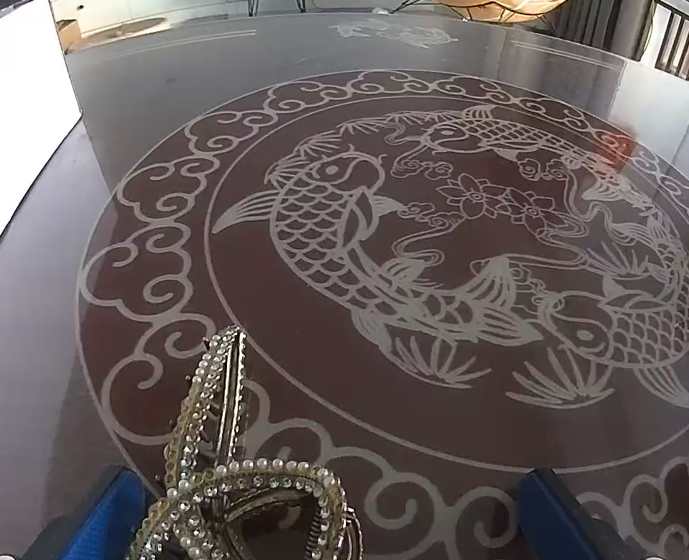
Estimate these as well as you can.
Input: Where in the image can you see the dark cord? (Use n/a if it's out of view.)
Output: n/a
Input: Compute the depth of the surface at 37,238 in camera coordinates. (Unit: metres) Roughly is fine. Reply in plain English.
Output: The surface at 37,238 is at a depth of 0.18 m.
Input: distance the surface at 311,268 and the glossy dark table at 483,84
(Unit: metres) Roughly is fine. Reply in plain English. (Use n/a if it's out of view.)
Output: Taking depth into account, the surface at 311,268 and the glossy dark table at 483,84 are 0.23 m apart.
